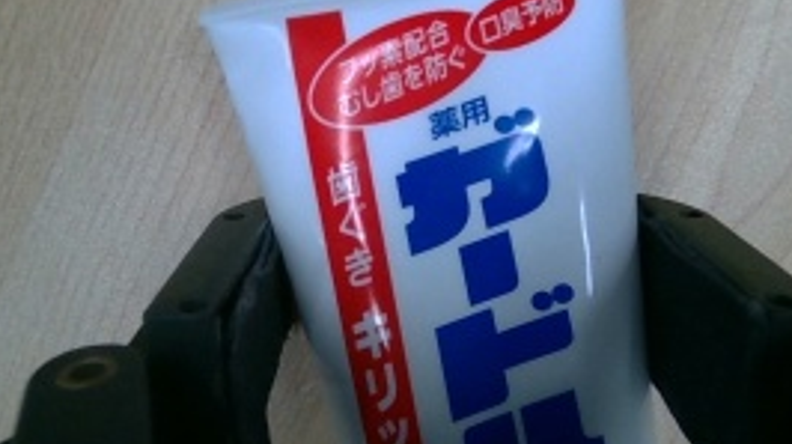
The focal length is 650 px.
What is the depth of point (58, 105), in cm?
10.3
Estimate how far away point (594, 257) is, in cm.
7.6
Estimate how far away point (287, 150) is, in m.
0.086
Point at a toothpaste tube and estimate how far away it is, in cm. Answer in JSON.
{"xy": [427, 78], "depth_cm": 8.5}
